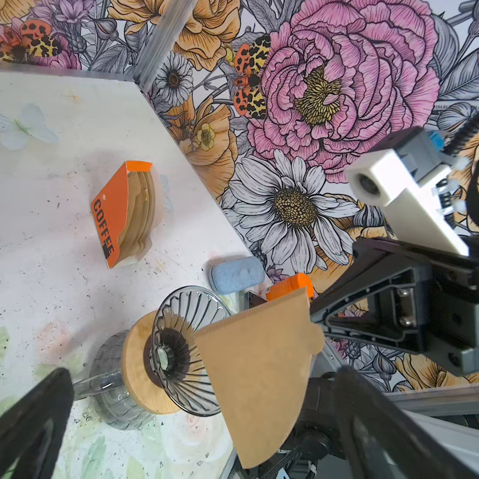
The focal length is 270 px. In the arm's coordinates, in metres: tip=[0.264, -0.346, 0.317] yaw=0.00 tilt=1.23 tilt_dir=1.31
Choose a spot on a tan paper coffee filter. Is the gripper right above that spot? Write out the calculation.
Tan paper coffee filter: at (258, 350)
Where the gripper would land: (32, 439)
Offset right in the image ≈ 0.085 m
Offset up in the image ≈ 0.038 m
Image right, in the arm's axes = (cos(yaw), sin(yaw)) = (cos(0.00), sin(0.00)) = (1.000, 0.000)
Image up, in the arm's axes = (-sin(yaw), cos(yaw)) = (0.000, 1.000)
Move = offset right * image right + offset up * image up = 0.085 * (1.000, 0.000) + 0.038 * (0.000, 1.000) = (0.085, 0.038) m
New position = tip + move = (0.264, -0.346) + (0.085, 0.038) = (0.349, -0.308) m
Distance to move = sqrt(0.085^2 + 0.038^2) = 0.093 m
Lined up (within 0.02 m)? 0.093 >= 0.02, so no
